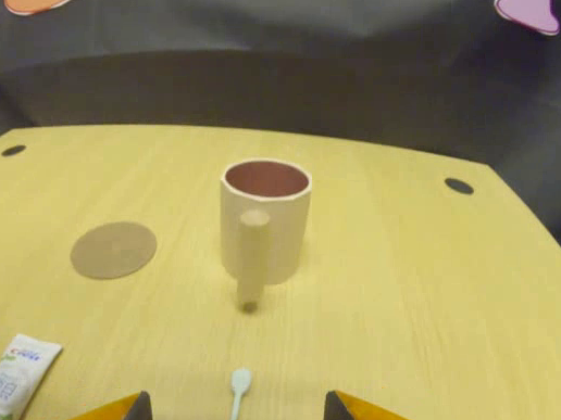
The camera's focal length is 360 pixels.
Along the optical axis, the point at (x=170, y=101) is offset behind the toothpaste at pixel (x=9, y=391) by 46.0 cm.
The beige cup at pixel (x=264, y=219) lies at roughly 22.9 cm from the camera.
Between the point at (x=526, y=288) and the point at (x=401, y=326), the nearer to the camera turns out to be the point at (x=401, y=326).
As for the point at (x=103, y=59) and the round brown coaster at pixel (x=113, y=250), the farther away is the point at (x=103, y=59).
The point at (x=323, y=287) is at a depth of 30.9 cm.
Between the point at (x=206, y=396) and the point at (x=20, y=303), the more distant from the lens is the point at (x=20, y=303).
